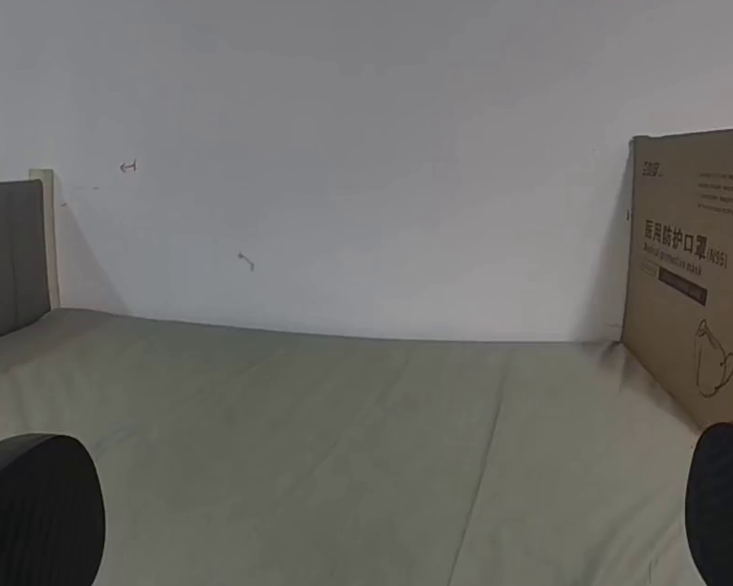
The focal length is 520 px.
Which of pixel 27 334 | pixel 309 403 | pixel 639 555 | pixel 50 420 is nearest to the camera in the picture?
pixel 639 555

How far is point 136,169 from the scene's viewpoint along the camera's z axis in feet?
4.07

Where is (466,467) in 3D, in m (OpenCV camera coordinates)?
(0.134, 0.245, 0.701)

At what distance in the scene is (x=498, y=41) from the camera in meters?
1.07

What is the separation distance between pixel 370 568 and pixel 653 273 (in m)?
0.84

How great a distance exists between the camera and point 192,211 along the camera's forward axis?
125.0 cm

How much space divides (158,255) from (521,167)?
3.042 ft

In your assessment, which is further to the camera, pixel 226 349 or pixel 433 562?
pixel 226 349

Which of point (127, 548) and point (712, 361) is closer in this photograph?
point (127, 548)

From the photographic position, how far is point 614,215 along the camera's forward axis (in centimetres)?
113.9

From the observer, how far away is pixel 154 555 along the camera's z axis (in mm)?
501

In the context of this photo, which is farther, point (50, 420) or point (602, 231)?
point (602, 231)

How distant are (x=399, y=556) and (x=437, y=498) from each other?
12.1 cm

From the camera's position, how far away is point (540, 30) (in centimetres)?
105.2

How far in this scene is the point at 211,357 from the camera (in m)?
1.06

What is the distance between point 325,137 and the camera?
117.0cm

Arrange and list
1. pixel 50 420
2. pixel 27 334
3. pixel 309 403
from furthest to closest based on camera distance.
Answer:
pixel 27 334 → pixel 309 403 → pixel 50 420

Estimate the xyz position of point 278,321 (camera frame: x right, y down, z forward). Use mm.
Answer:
(-215, 73, 1290)

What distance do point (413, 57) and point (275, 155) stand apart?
0.40m

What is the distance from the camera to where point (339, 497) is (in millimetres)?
637

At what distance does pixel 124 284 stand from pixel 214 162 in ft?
1.39

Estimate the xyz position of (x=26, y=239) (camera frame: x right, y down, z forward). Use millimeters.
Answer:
(-882, -101, 1180)

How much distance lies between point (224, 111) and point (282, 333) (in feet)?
1.80
